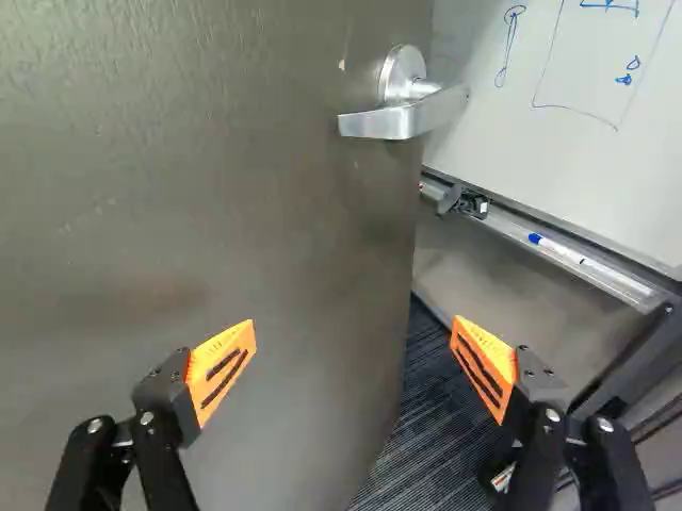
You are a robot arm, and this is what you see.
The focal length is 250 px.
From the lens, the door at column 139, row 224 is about 134 mm away.
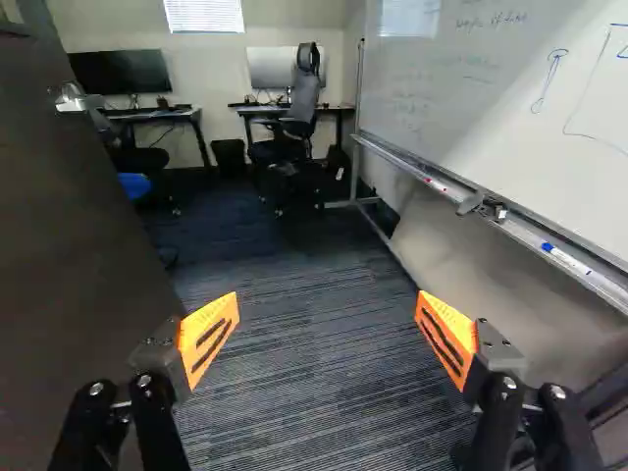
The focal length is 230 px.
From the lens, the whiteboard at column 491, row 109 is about 742 mm away.
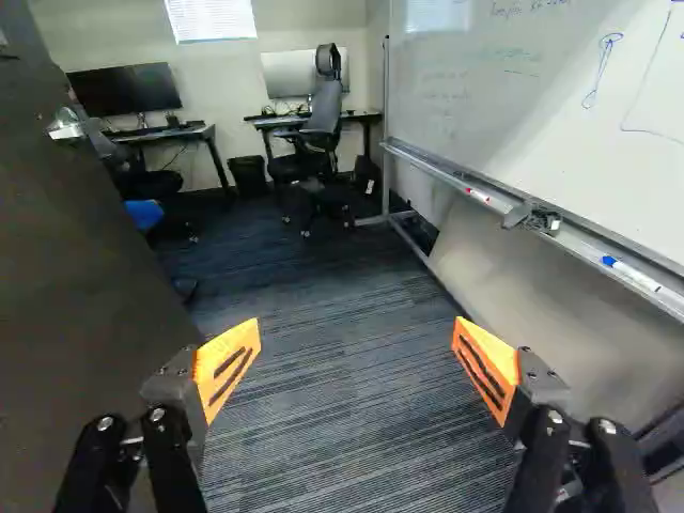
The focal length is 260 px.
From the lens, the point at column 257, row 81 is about 2511 mm away.
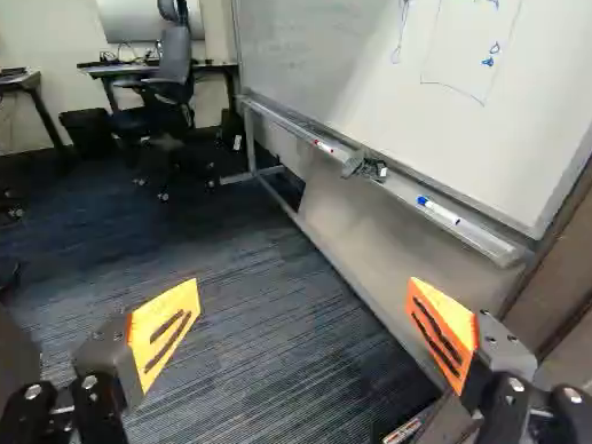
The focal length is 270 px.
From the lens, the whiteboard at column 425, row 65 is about 632 mm away.
